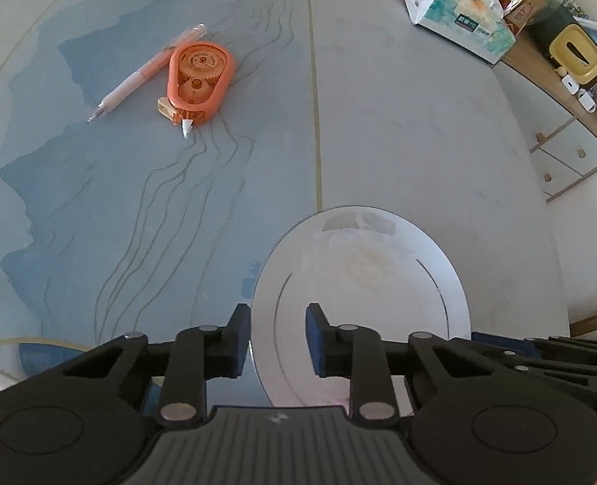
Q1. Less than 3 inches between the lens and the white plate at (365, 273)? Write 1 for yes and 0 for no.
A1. 0

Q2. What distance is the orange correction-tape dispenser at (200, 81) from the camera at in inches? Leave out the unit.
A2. 8.5

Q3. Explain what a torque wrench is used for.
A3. It tightens a bolt or nut to a specific torque.

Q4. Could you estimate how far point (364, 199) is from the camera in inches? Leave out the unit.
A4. 9.5

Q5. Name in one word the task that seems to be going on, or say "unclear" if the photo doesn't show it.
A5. Unclear

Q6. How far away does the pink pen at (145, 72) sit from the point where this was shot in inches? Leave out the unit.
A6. 8.3

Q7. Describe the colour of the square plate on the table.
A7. It's white, but round, not square.

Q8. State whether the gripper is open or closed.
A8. It is open.

